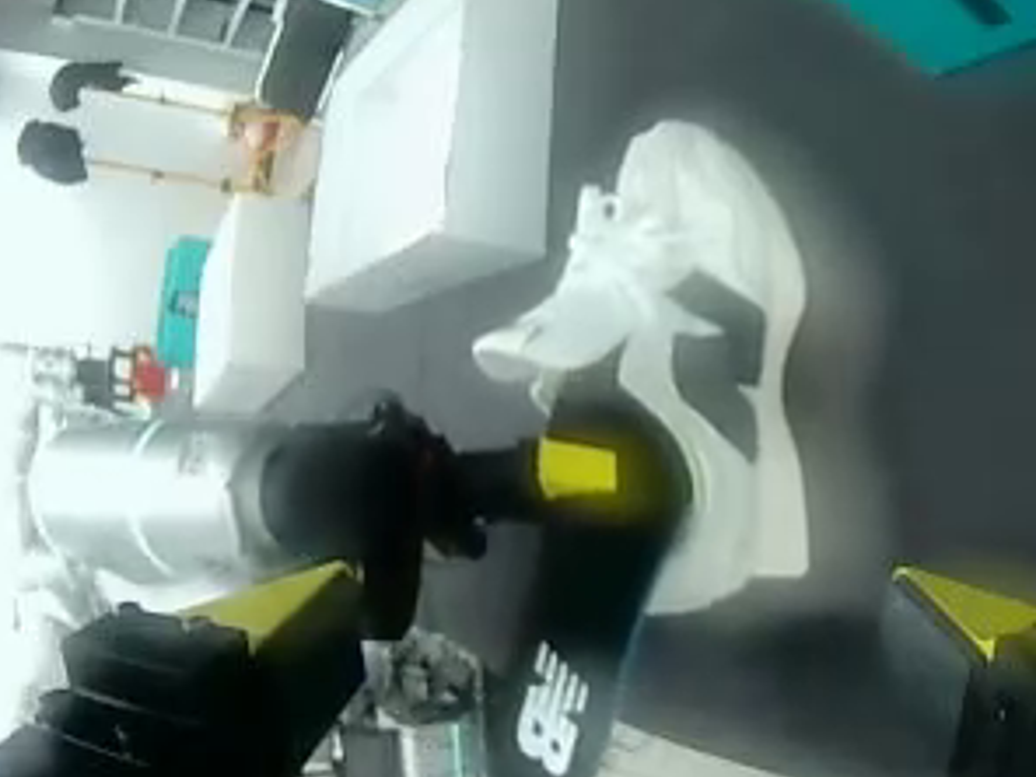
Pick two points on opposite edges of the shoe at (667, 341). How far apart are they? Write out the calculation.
Real size ~ 22.8 cm
Opposite edges: (578, 211), (806, 542)
Apparent size = sqrt((806 - 578)**2 + (542 - 211)**2) = 402 px
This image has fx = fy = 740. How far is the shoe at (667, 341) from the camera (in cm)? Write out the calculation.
Distance from the camera = focal length * real size / apparent size = 740 * 22.8 / 402 = 42.0 cm
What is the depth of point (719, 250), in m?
0.406
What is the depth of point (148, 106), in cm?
394.8
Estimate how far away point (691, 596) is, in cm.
36.2
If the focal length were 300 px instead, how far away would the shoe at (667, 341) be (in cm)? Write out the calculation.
Distance from the camera = focal length * real size / apparent size = 300 * 22.8 / 402 = 17.0 cm
